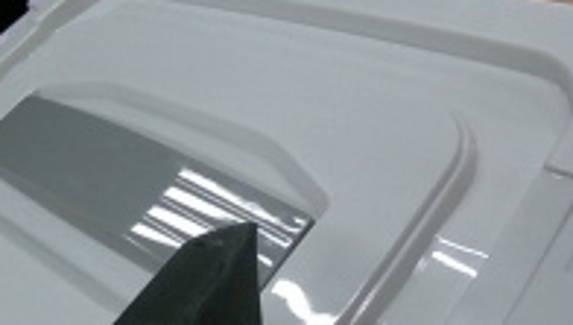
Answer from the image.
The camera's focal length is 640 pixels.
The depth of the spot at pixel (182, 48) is 22.4 cm.
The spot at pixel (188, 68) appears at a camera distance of 21.5 cm.
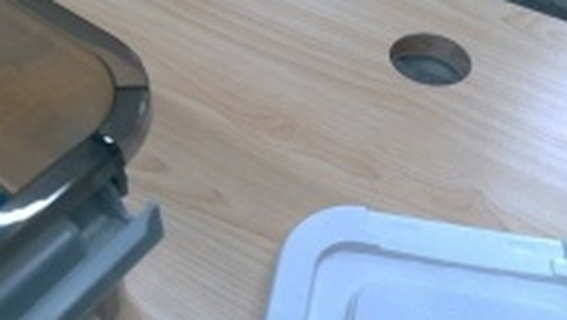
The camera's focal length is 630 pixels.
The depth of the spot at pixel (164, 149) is 34.4 cm.
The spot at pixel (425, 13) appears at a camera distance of 44.1 cm.
